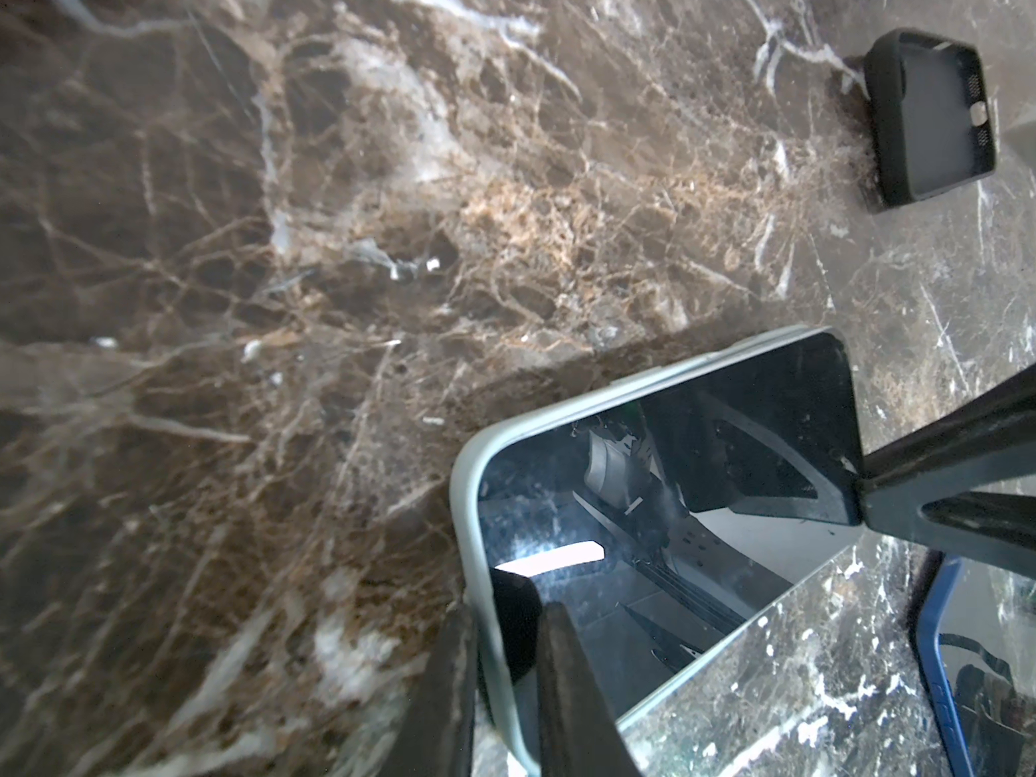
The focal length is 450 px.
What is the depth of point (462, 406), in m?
0.102
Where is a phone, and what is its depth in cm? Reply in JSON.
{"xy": [657, 501], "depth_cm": 11.6}
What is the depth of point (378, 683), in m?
0.090
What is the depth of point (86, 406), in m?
0.070
